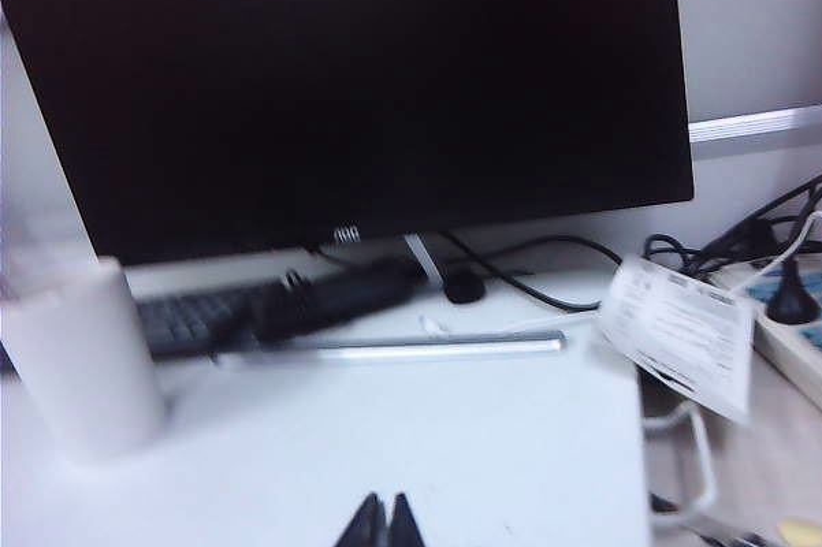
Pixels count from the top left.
Which direction, left or right, do you sweep the cup at pixel (86, 361) to get it closer to the gripper, as the camera sees it? Answer: right
If a card slides sideways across the lens and the power strip at pixel (821, 332) is still visible after the cup at pixel (86, 361) is hidden, which side did the card come from, right or left? Answer: left
Suppose the power strip at pixel (821, 332) and a cup placed at the exact middle of the image trade positions. Which way does the cup travel, left or right? Answer: right
